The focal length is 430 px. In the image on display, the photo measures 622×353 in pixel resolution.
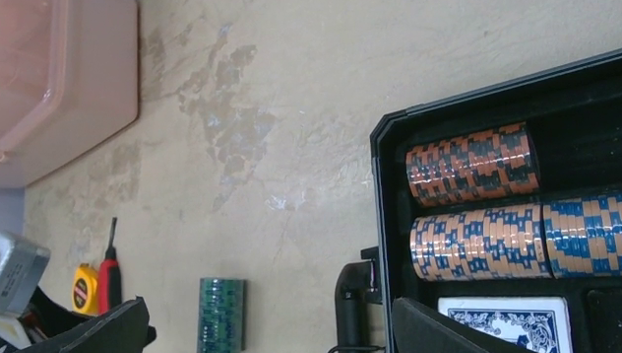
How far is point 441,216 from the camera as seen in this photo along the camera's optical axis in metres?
0.26

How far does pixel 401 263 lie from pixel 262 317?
0.542 feet

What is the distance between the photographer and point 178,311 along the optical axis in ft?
1.46

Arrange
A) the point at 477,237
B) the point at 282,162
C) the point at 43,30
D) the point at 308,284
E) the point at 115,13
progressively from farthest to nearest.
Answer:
the point at 115,13 > the point at 43,30 > the point at 282,162 > the point at 308,284 > the point at 477,237

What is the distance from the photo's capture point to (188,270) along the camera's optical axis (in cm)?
44.5

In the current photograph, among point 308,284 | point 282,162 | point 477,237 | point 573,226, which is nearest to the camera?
point 573,226

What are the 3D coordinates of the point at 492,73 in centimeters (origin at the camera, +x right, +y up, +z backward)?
(11.8, 6.7, -29.4)

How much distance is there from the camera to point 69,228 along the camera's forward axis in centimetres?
62.6

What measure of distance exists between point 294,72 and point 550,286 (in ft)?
0.88

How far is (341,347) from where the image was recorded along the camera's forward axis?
0.30 meters

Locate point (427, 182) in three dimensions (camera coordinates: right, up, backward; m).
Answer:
(0.068, -0.004, -0.258)

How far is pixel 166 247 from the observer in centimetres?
47.4

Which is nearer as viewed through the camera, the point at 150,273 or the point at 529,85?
the point at 529,85

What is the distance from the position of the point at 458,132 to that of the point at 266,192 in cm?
18.9

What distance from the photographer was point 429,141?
27.3cm

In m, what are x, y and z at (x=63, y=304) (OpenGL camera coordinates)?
(-0.374, -0.192, -0.605)

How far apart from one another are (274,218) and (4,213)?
2.106 feet

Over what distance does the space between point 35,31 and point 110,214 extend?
0.24m

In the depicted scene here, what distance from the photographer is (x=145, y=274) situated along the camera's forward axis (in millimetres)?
490

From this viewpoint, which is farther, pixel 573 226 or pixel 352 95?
pixel 352 95

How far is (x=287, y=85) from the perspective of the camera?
15.81 inches

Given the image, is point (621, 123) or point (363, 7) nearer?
point (621, 123)

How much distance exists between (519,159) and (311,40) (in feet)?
0.73
